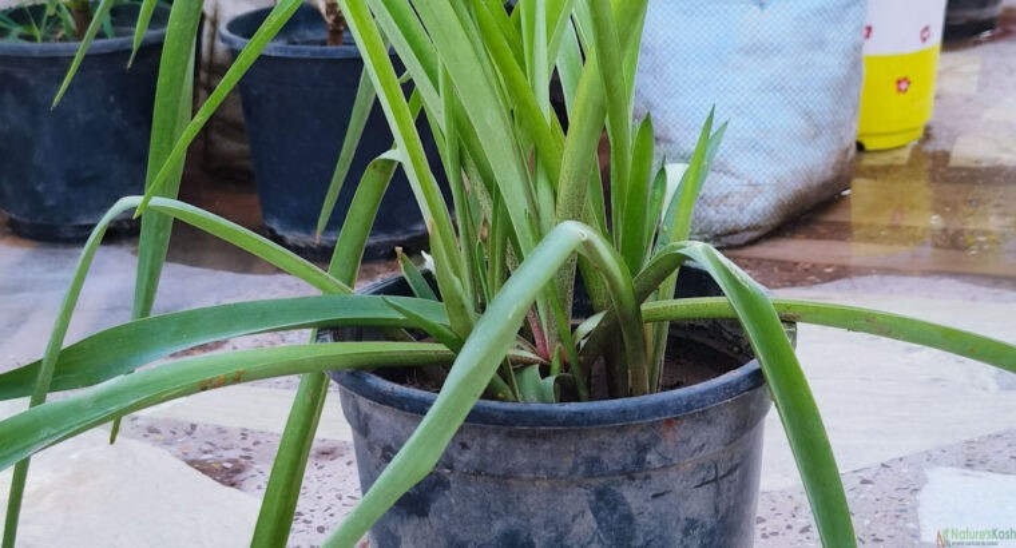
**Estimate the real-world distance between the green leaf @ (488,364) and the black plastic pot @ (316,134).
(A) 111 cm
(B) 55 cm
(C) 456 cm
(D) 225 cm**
A

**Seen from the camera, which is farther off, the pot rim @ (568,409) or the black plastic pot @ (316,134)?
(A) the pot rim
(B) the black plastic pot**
B

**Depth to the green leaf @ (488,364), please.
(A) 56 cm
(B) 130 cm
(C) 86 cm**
C

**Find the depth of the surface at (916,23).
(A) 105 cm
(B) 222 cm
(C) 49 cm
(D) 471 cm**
B

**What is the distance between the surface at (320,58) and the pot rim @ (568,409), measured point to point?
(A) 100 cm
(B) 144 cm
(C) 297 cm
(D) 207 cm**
A

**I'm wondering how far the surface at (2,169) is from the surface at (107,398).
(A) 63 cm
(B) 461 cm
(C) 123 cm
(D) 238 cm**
C

